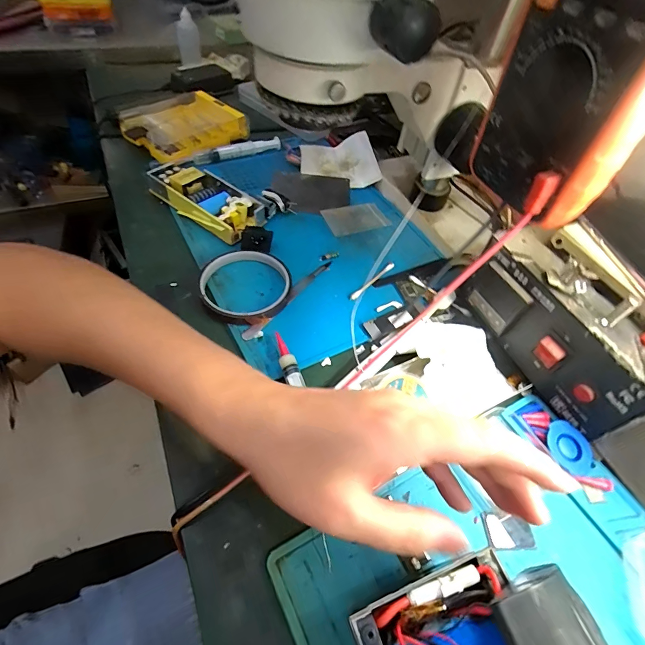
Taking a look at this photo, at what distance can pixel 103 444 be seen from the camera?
3.475 feet

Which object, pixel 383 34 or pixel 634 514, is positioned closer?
pixel 383 34

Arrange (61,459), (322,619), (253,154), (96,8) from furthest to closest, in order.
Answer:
(61,459)
(96,8)
(253,154)
(322,619)

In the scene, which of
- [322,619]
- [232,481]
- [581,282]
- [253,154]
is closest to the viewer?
[322,619]

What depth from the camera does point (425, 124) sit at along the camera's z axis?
1.077 feet

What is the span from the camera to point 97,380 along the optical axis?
106.0 centimetres

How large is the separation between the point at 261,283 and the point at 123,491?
3.265 feet

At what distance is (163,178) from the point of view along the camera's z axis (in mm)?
408

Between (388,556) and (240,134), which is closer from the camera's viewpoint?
(388,556)

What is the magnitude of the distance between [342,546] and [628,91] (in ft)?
0.948

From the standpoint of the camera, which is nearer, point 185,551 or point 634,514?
point 185,551

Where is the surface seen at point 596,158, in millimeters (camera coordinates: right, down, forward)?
(147, -88, 197)

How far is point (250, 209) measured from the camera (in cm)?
40.1

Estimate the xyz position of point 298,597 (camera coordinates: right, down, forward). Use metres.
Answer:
(-0.014, 0.159, 0.216)

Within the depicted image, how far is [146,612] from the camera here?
0.392 metres

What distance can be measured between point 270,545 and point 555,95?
1.022 feet

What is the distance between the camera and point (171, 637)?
1.258 ft

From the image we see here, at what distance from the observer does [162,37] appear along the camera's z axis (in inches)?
25.68

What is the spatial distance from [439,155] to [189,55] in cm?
62.1

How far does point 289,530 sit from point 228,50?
0.776m

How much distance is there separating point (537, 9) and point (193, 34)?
0.643 metres

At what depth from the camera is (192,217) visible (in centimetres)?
39.5

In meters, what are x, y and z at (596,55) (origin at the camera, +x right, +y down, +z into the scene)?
(0.133, -0.129, 0.177)
